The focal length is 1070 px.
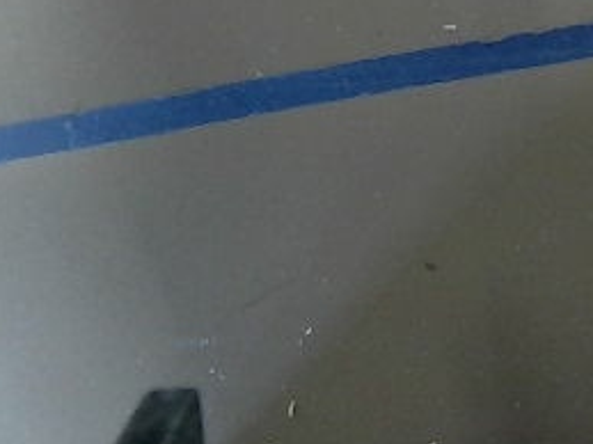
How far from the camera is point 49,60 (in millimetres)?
256

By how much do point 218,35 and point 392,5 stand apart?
41 mm

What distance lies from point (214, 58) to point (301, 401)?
0.11 metres

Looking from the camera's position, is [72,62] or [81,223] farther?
[81,223]

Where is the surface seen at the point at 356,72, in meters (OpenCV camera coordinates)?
(0.014, -0.036, 0.256)

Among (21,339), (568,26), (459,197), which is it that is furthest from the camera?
(21,339)

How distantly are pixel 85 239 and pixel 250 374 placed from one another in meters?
0.06

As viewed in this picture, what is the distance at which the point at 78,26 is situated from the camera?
0.25 metres

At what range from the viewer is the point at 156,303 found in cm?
29.8

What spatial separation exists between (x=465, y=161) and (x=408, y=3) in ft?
0.15

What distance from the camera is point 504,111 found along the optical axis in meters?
0.26

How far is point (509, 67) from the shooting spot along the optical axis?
0.837 ft

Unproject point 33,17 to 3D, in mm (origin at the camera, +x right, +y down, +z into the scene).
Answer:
(-59, -47, 249)

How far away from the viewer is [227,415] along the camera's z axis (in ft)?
1.06

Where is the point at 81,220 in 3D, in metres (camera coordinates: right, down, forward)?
(-0.054, -0.001, 0.282)

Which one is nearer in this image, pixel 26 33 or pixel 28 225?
pixel 26 33

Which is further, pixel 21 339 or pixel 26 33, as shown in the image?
pixel 21 339

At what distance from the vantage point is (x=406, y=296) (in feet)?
0.97

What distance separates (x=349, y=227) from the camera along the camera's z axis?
28.3 centimetres

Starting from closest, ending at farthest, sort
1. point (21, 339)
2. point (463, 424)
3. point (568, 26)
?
point (568, 26), point (21, 339), point (463, 424)

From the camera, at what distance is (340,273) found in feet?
0.96

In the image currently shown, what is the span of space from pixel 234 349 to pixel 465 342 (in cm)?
6.5

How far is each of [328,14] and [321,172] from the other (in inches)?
1.73
